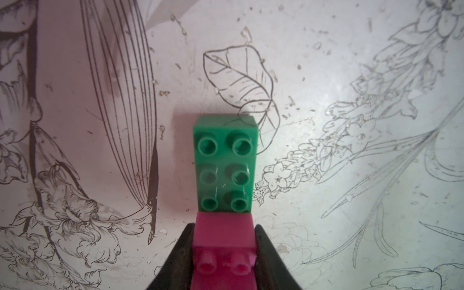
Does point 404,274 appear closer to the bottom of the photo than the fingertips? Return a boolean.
True.
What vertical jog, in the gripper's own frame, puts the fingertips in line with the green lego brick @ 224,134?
Up by 6 cm.
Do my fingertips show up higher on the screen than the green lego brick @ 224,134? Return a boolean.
False.
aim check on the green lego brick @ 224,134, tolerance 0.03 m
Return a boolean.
false
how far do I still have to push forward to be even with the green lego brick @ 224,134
1 cm.
